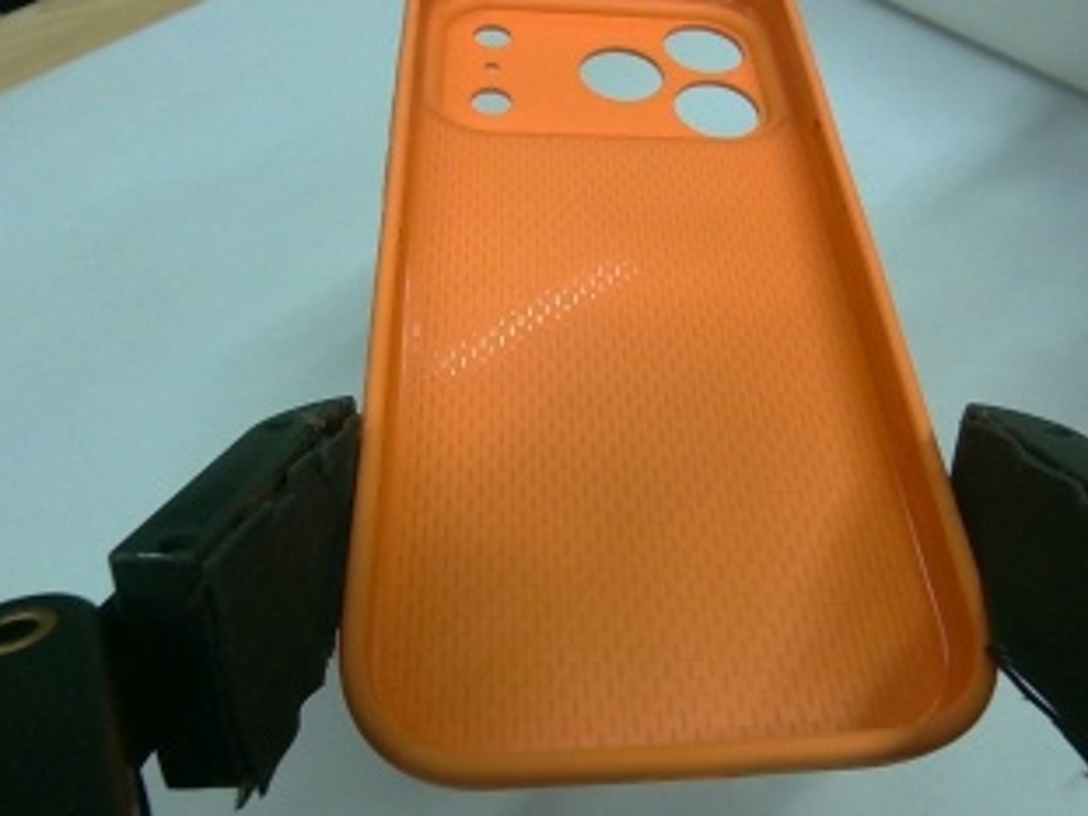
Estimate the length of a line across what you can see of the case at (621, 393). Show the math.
True size ~ 7.0 cm
Edges: (369, 393), (918, 393)
Apparent size = 918 - 369 = 549 px
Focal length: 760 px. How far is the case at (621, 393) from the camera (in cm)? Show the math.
Depth = focal length * true size / apparent size = 760 * 7.0 / 549 = 9.7 cm
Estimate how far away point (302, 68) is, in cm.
30.7
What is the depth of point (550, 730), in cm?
8.3
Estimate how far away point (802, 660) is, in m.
0.09
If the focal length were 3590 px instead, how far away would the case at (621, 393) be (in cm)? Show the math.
Depth = focal length * true size / apparent size = 3590 * 7.0 / 549 = 45.8 cm
